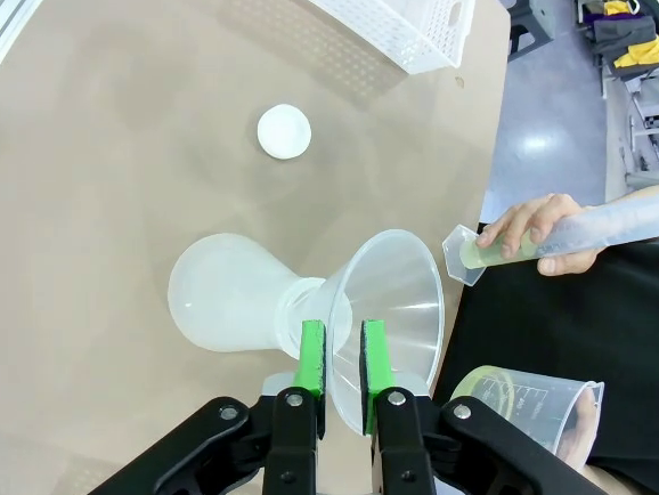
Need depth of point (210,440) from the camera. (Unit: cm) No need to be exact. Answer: 9
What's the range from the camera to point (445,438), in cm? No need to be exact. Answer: 10
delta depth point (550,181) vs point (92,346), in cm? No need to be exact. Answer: 214
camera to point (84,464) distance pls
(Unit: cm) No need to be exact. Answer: 29
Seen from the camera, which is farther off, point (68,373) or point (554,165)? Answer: point (554,165)
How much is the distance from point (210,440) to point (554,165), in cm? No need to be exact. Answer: 293
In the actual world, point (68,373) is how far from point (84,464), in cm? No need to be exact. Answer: 9
